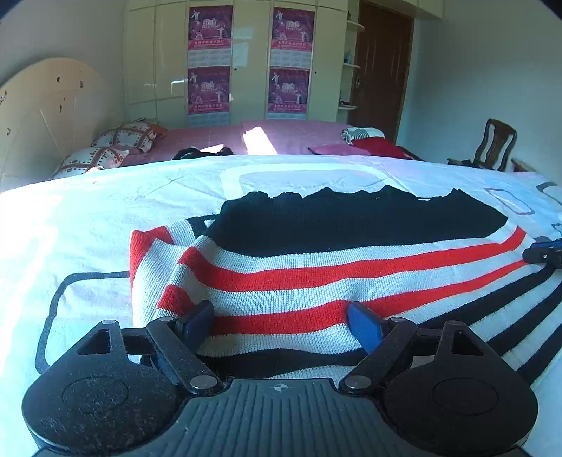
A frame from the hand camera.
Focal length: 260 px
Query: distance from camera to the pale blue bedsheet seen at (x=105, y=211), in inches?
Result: Close to 10.5 in.
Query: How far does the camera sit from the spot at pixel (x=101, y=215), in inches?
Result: Looks like 10.2 in.
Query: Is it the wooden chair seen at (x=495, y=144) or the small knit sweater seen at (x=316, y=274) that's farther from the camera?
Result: The wooden chair is farther.
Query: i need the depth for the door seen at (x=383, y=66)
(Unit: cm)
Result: I'd say 266.8 cm.
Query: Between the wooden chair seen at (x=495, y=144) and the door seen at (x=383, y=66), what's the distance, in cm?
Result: Looks like 174.5 cm.
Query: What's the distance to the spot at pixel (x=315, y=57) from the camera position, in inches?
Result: 82.5 in from the camera.
